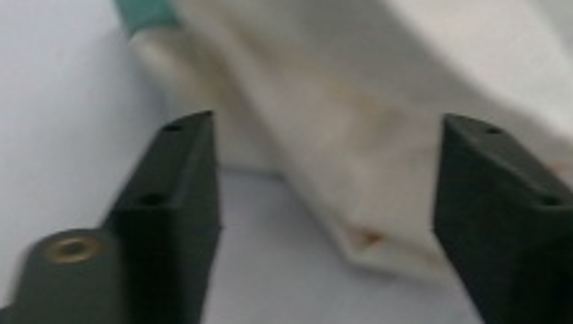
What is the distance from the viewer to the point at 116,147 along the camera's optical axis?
0.184 meters

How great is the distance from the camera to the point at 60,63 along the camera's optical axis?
0.199m

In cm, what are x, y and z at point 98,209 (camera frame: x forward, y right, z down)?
(17.2, -5.8, 1.5)

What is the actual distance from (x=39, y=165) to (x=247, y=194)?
2.61 inches

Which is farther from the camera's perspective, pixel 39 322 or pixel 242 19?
pixel 242 19

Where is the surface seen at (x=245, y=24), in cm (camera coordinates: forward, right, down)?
(14.9, -1.1, -3.6)

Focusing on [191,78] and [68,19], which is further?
[68,19]

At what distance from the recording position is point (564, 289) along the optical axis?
3.02 inches

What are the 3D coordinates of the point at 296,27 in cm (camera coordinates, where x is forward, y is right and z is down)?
(14.4, 0.3, -3.5)

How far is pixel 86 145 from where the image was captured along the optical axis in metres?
0.183

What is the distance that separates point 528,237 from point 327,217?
9.8 cm

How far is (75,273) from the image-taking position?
70mm

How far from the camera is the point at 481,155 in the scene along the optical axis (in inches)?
3.46

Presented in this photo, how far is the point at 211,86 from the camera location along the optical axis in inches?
6.60

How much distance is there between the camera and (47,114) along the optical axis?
0.612 ft

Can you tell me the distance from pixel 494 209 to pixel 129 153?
0.131 metres

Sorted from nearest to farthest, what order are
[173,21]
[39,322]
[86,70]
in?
[39,322], [173,21], [86,70]

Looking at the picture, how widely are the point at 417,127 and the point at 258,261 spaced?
6.3 centimetres

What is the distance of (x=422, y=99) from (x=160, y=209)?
0.271 ft

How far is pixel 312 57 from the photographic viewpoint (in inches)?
5.83

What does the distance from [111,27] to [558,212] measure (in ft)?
0.593

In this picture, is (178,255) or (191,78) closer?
(178,255)

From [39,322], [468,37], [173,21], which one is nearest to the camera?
[39,322]
